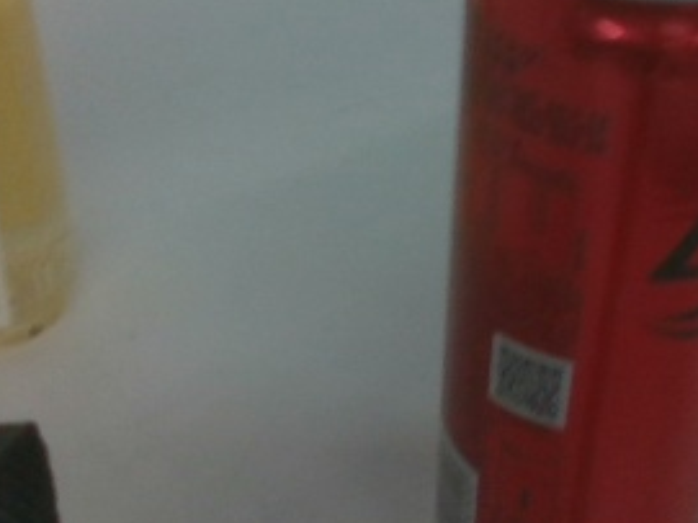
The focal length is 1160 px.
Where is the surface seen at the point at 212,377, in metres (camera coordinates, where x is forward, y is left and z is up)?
(0.324, 0.037, -0.032)

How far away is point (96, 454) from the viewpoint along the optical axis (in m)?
0.299

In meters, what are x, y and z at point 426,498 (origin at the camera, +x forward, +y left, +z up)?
(0.286, -0.019, -0.057)

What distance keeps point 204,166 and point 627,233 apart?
10.04 inches

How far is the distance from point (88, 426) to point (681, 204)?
0.611 feet

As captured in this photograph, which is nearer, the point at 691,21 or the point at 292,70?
the point at 691,21

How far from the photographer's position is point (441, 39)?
489 mm

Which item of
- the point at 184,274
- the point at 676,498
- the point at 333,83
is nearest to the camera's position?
the point at 676,498

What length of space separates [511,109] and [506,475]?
0.079 meters

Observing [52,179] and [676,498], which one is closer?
[676,498]

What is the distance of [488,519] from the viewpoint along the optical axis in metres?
0.231

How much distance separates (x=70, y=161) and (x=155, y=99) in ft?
0.166

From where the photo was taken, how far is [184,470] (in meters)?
0.294

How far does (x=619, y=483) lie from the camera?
213 millimetres

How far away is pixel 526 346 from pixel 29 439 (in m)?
0.104

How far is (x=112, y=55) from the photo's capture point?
0.476 meters

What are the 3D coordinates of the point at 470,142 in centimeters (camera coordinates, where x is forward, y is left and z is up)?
(18.8, -2.0, 1.9)

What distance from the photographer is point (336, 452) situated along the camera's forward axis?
0.299 metres

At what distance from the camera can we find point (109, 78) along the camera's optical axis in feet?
1.512

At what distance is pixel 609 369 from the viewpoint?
0.195 metres

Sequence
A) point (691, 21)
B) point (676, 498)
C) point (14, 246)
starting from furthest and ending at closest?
point (14, 246) > point (676, 498) > point (691, 21)

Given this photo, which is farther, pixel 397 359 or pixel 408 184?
pixel 408 184

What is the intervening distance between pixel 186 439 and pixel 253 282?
2.67 inches
